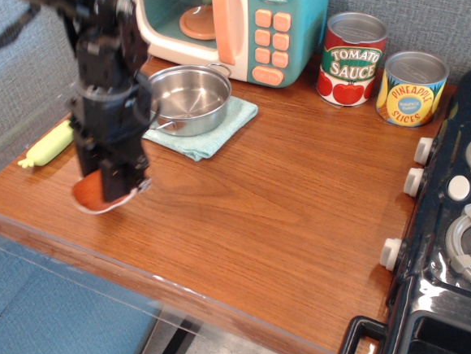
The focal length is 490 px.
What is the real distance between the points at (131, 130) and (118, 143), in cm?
1.6
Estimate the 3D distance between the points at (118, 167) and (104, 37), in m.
0.098
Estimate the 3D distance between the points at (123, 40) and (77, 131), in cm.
12.7
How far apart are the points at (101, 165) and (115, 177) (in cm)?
5.2
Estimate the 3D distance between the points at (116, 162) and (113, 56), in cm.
8.9
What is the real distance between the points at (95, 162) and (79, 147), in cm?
2.1
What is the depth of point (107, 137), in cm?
38.0
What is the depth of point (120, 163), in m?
0.389
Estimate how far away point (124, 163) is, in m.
0.390
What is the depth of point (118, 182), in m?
0.398
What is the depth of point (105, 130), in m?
0.375
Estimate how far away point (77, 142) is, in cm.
40.9
